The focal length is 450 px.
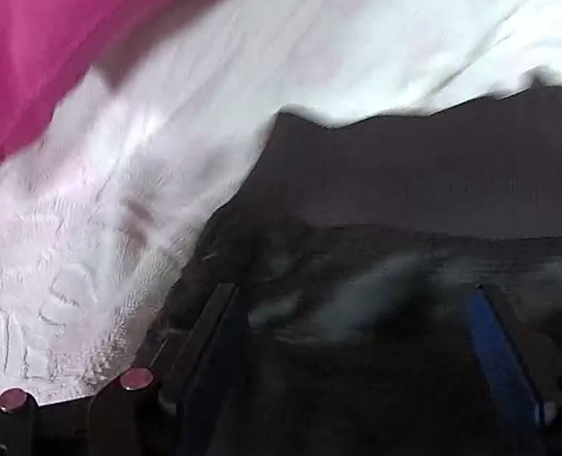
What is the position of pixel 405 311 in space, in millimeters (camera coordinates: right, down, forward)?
(40, 28, 141)

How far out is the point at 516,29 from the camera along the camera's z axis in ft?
0.898

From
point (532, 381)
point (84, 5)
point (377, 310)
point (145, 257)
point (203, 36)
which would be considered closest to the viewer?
point (532, 381)

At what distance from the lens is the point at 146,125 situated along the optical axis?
0.274 m

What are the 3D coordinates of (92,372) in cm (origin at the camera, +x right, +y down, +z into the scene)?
(-8.9, 6.8, 18.8)

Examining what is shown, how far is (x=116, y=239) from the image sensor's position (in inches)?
9.08

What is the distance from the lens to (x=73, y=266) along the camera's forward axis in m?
0.225

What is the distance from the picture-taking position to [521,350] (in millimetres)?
78

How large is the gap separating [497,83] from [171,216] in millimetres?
213

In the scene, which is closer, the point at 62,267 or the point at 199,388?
the point at 199,388

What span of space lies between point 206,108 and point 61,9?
0.119 metres

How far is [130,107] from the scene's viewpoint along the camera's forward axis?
27.9 centimetres

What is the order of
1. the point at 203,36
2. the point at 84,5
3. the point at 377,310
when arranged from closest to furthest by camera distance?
the point at 377,310 < the point at 84,5 < the point at 203,36

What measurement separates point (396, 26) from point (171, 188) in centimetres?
17.5

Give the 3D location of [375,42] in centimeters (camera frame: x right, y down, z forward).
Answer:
(5.8, -11.9, 26.5)

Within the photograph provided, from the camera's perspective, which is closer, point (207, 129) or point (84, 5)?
point (84, 5)

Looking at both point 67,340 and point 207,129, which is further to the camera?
point 207,129

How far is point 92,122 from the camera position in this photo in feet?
0.929

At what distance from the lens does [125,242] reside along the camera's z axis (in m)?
0.229

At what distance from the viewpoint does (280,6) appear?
263 mm

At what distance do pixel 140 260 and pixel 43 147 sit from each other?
13.9 centimetres

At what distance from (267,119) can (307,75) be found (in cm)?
3.8

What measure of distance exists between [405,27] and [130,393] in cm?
27.1
